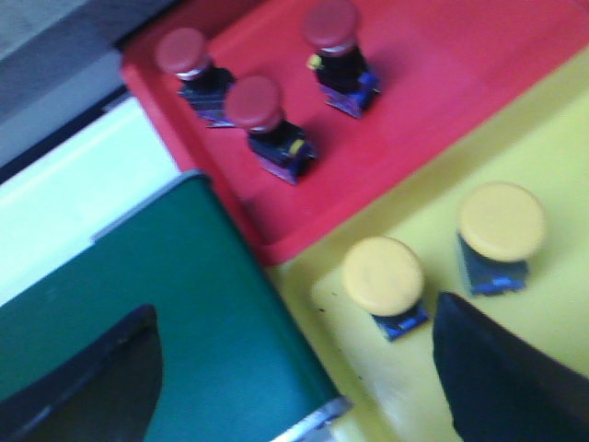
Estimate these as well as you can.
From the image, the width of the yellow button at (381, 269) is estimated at 3.7 cm.
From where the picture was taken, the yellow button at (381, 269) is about 21.0 cm away.
